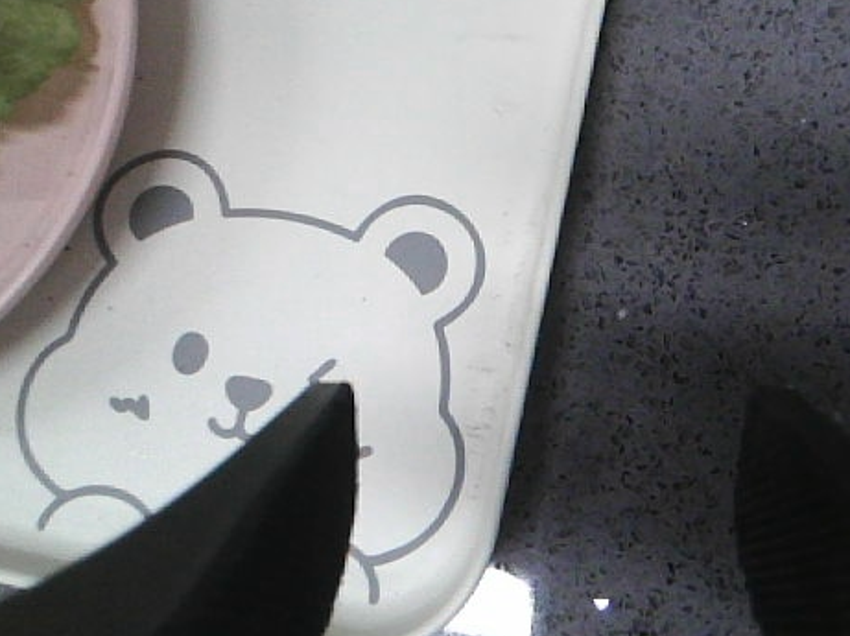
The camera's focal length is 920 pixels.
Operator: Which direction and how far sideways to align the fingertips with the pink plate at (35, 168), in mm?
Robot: left by 121 mm
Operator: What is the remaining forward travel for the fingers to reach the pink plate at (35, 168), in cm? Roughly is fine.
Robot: 11 cm
